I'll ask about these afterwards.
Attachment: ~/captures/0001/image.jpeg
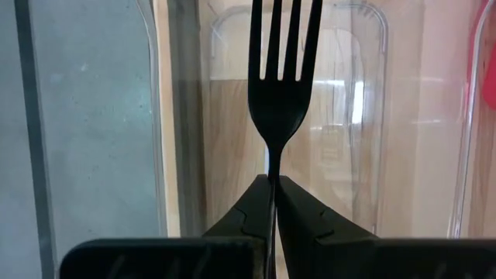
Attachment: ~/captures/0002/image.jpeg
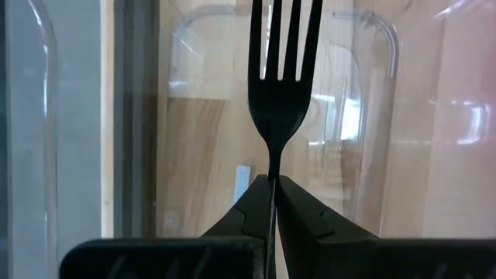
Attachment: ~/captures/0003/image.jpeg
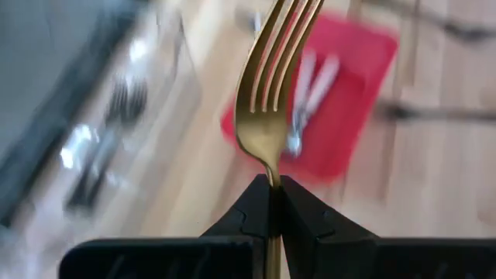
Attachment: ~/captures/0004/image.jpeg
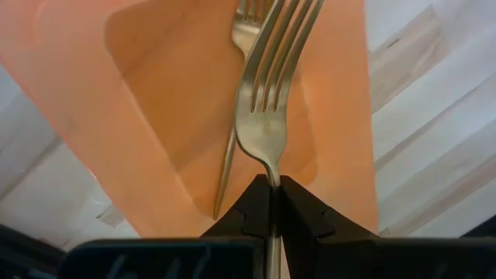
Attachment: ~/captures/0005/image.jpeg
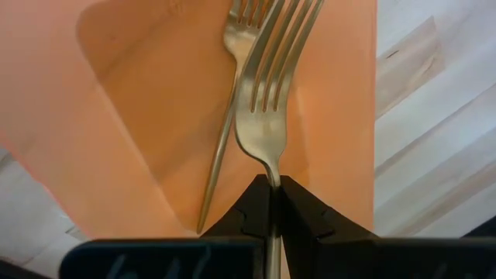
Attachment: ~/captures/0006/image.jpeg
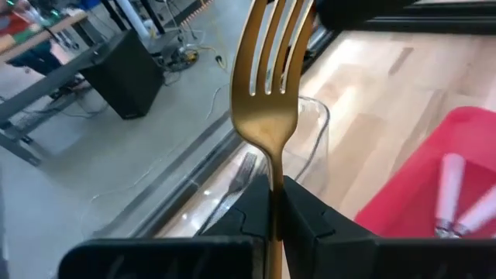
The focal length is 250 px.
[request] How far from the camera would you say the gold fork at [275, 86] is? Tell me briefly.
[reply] Somewhere near 93 millimeters.
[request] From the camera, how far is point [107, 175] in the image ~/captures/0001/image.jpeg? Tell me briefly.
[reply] Somewhere near 249 millimeters.
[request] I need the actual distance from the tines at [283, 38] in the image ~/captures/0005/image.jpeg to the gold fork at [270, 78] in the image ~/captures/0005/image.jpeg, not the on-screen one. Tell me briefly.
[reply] Roughly 16 millimeters.
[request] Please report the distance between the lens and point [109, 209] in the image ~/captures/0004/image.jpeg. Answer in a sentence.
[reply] Its depth is about 192 millimeters.
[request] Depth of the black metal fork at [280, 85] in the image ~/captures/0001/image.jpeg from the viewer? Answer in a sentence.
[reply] It's roughly 95 millimeters from the lens.
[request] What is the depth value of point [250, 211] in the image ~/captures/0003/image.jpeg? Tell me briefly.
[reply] About 71 millimeters.
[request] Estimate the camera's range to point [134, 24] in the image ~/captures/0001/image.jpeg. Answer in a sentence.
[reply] I'd estimate 219 millimeters.
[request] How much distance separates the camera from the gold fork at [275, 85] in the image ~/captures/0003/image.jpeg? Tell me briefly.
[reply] About 100 millimeters from the camera.
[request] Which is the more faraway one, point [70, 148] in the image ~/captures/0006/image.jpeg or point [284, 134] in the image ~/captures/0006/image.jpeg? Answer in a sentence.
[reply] It would be point [70, 148] in the image ~/captures/0006/image.jpeg.
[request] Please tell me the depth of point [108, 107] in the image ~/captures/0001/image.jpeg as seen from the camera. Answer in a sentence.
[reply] I'd estimate 236 millimeters.
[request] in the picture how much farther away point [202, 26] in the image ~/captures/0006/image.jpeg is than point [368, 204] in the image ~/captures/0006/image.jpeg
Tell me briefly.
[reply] Around 3121 millimeters, I think.
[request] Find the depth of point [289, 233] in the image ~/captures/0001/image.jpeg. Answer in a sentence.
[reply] It's about 80 millimeters away.
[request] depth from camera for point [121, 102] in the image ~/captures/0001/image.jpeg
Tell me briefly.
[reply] Looks like 232 millimeters.
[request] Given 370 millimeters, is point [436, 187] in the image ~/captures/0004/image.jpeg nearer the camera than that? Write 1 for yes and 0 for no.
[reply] 1
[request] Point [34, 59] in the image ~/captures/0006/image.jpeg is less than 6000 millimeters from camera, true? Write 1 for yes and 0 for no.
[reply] 1
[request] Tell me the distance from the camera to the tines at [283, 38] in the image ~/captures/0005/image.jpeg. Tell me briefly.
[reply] Roughly 99 millimeters.
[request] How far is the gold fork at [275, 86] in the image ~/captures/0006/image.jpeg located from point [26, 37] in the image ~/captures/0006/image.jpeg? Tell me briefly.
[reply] Approximately 2763 millimeters.
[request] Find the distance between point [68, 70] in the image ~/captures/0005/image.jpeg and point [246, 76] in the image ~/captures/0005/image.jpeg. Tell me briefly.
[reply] About 97 millimeters.
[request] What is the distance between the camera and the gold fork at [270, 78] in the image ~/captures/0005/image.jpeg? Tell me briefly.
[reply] Roughly 101 millimeters.
